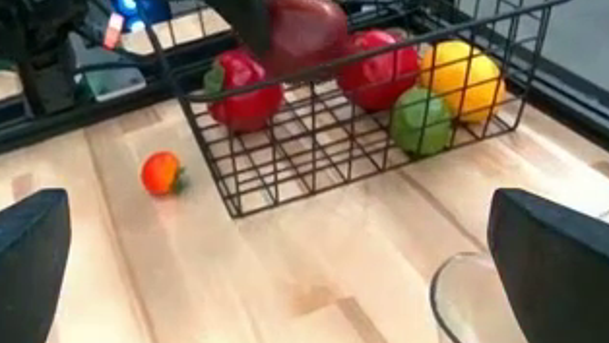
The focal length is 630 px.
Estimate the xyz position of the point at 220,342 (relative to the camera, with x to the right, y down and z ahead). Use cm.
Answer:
(-5.2, 10.1, 38.2)

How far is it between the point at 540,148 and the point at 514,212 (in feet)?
1.36

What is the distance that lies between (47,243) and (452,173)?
1.383 feet

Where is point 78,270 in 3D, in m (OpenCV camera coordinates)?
(-0.160, 0.070, 0.437)

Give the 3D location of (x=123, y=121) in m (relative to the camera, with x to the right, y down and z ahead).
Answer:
(-0.174, -0.048, 0.587)

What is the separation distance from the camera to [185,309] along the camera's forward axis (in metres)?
0.40

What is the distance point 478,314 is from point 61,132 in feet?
1.35

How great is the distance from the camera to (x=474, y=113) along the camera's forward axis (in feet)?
1.65

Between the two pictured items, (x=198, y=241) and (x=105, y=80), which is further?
(x=105, y=80)

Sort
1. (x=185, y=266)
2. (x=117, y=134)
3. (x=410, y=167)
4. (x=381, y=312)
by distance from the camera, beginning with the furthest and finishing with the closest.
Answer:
(x=117, y=134), (x=410, y=167), (x=185, y=266), (x=381, y=312)

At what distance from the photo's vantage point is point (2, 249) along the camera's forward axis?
7.8 cm

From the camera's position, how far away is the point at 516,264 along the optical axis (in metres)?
0.11

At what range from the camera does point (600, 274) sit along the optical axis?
0.294 feet

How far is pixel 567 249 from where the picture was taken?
9.6cm

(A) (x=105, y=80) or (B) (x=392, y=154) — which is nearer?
(B) (x=392, y=154)

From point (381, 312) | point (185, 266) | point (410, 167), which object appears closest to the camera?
point (381, 312)

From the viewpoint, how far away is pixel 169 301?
1.343 feet

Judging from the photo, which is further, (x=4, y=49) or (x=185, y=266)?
(x=4, y=49)

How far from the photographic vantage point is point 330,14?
439 millimetres

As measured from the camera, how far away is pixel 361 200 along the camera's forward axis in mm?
471

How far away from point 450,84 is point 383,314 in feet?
0.65

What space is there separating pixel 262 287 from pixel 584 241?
33.3 centimetres

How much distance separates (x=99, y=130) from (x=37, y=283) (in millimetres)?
516
